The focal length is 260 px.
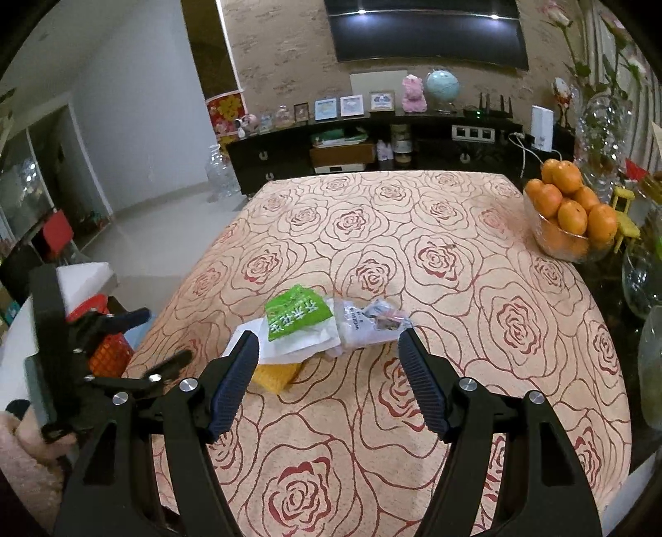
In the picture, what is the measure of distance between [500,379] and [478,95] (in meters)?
1.76

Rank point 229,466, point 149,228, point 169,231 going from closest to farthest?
point 229,466
point 169,231
point 149,228

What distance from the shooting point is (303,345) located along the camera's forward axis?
21.6 centimetres

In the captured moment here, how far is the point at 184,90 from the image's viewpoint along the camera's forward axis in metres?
1.47

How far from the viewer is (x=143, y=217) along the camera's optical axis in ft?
7.13

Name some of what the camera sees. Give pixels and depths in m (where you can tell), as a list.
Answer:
- dark sideboard (428, 131): 1.118 m
- yellow foam net (275, 378)
- table (414, 231): 0.384 m
- clear printed plastic wrapper (375, 322)
- red mesh basket (106, 343)
- green snack wrapper (297, 312): 0.220 m

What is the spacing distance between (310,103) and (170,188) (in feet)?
6.17

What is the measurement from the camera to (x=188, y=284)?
0.39m

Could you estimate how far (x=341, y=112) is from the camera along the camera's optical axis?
1.18 m

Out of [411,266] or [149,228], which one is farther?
[149,228]

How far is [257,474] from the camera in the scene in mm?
163

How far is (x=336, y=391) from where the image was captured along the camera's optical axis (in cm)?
21.9

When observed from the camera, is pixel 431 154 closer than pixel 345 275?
No

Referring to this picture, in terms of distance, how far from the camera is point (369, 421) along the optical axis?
7.55 inches

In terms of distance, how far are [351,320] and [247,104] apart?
195.1 cm

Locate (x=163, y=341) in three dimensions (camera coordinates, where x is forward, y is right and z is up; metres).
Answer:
(0.297, -0.235, -0.098)

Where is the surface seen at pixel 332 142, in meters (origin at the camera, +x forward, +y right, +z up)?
(1.305, 0.017, 0.729)

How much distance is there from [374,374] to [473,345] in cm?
10.6
